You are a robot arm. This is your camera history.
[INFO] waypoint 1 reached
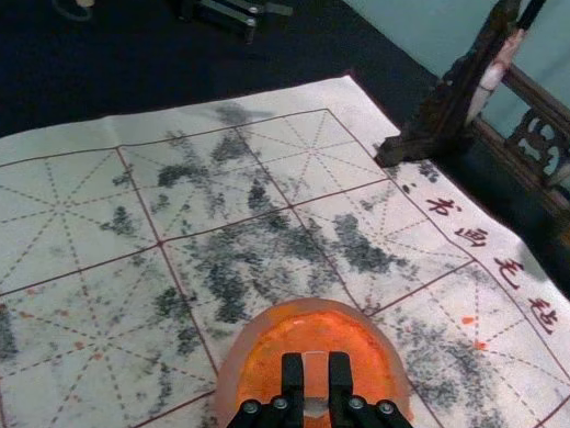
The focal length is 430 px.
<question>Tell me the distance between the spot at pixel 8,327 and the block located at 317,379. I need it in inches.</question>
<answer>7.1</answer>
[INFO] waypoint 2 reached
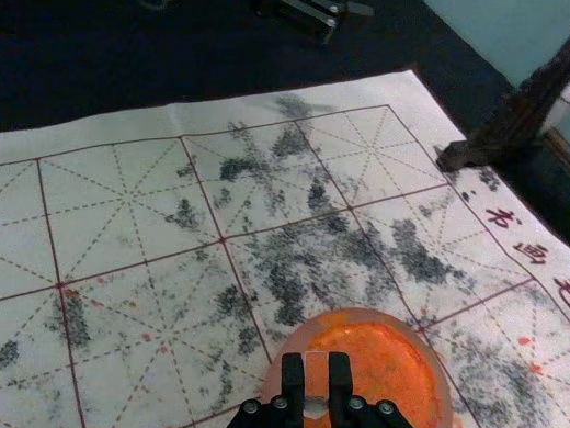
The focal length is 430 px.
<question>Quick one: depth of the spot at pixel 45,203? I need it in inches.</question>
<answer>11.1</answer>
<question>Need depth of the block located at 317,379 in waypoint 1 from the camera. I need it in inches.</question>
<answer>5.9</answer>
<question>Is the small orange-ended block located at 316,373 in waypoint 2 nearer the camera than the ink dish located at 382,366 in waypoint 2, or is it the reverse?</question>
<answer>small orange-ended block</answer>
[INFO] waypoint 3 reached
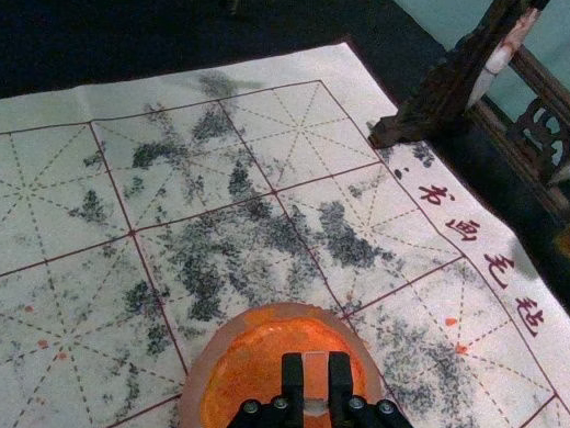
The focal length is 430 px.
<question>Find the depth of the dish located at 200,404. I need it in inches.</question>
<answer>8.0</answer>
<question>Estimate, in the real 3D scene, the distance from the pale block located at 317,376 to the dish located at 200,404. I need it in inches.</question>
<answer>3.2</answer>
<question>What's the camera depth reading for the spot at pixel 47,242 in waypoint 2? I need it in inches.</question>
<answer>10.5</answer>
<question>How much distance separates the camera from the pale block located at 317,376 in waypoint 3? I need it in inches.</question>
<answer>5.9</answer>
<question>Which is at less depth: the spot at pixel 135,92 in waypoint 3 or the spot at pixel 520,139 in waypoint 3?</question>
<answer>spot at pixel 520,139 in waypoint 3</answer>
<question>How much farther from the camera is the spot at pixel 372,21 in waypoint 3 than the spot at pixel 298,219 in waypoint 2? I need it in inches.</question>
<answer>6.2</answer>
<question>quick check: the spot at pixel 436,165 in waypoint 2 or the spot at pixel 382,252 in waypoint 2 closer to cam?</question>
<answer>spot at pixel 382,252 in waypoint 2</answer>
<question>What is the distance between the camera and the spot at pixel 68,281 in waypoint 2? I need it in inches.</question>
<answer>10.0</answer>
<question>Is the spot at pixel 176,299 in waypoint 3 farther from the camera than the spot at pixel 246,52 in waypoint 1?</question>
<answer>No</answer>
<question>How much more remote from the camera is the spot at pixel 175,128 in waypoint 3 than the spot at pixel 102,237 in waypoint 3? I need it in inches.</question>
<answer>2.5</answer>
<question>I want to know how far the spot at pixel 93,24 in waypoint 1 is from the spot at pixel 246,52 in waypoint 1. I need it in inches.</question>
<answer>6.2</answer>
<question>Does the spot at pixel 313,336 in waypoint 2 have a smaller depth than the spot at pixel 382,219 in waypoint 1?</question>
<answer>Yes</answer>
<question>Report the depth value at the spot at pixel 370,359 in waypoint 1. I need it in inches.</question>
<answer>9.2</answer>
